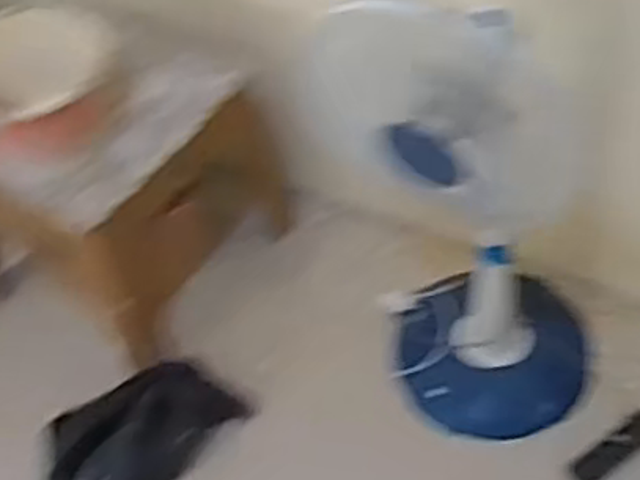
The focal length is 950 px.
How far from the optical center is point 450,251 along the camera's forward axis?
201.3cm

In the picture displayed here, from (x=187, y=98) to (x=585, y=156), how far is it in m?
0.795

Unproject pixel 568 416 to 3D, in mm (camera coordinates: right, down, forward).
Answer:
(474, 334, 1792)

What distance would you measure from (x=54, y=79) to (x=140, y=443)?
0.680 metres

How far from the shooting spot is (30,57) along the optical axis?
1.739 metres

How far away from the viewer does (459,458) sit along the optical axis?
1.811 meters

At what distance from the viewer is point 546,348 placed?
71.38 inches

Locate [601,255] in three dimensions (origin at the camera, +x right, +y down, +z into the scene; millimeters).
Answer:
(502, 28, 1658)

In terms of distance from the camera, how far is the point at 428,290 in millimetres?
1993

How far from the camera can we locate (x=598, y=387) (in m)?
1.806

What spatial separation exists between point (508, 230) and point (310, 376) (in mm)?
531

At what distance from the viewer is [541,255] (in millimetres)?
1699

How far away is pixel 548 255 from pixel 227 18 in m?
0.789

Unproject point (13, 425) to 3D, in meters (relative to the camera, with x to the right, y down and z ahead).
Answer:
(-0.704, 0.427, 2.308)

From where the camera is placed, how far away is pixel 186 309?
2029 millimetres

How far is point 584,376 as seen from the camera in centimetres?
181.0

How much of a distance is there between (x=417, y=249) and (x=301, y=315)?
0.936ft
